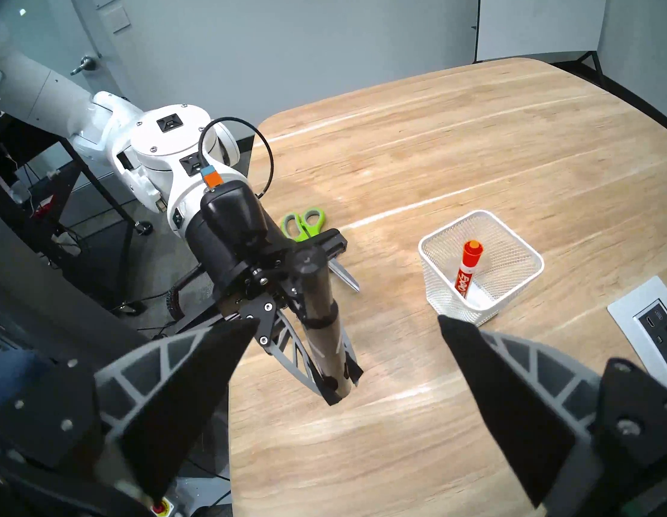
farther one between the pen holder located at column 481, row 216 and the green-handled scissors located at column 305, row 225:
The green-handled scissors
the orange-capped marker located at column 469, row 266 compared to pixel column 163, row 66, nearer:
The orange-capped marker located at column 469, row 266
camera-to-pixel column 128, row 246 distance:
1.537 m
